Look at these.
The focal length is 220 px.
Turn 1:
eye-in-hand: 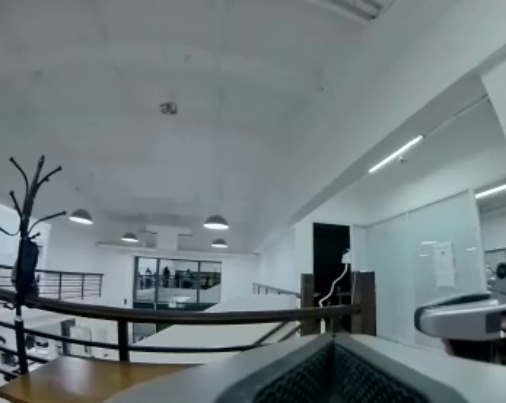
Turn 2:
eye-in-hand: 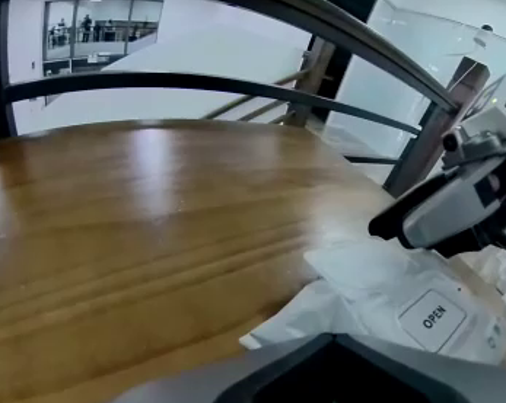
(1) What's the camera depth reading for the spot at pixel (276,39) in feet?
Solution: 5.9 ft.
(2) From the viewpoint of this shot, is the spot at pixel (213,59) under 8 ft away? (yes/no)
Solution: Yes.
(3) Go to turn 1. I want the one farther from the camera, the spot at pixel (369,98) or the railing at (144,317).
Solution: The spot at pixel (369,98).
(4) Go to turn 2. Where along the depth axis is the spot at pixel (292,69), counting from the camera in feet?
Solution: 6.6 ft.
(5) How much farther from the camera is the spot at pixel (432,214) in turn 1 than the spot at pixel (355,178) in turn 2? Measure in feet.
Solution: 7.7 ft.
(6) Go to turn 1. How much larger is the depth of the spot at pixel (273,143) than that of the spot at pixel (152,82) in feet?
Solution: 3.6 ft.
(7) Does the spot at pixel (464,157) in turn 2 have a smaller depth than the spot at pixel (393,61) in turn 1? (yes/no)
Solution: Yes.
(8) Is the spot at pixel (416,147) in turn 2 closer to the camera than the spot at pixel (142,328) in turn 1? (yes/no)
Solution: Yes.
